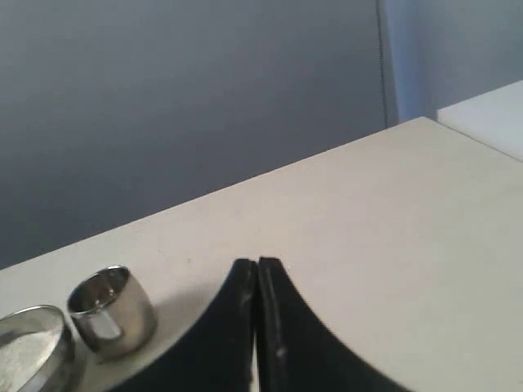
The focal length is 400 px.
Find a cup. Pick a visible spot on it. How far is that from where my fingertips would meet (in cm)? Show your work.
Where the fingertips would meet: at (258, 286), depth ≈ 12.0 cm
Cup: at (113, 312), depth ≈ 40.1 cm
Ahead = object depth - fingertip depth = 40.1 - 12.0 = 28.1 cm
Right of the fingertips ≈ -14.5 cm
Down from the fingertips ≈ 9.9 cm
Total distance = √(ahead² + right² + down²) = √(28.1² + (-14.5)² + 9.9²) = 33.1 cm
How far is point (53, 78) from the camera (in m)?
0.761
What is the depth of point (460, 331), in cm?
33.0
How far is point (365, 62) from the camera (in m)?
0.950
